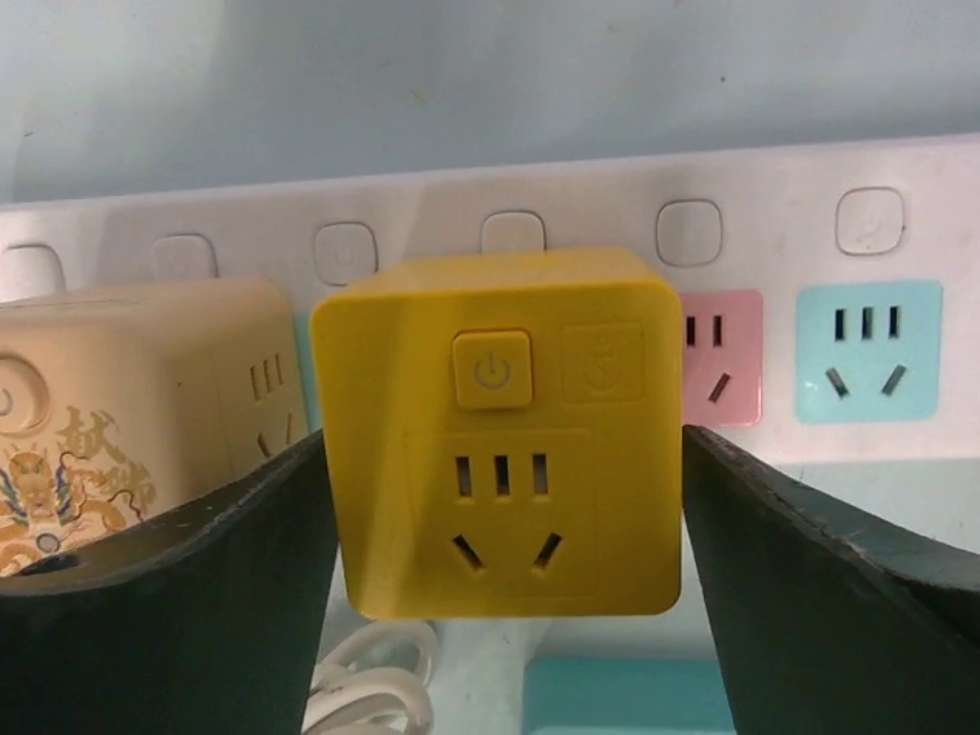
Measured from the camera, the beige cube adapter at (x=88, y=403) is 11 cm away.
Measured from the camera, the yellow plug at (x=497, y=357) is 10 cm away.
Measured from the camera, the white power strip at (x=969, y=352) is 16 cm away.
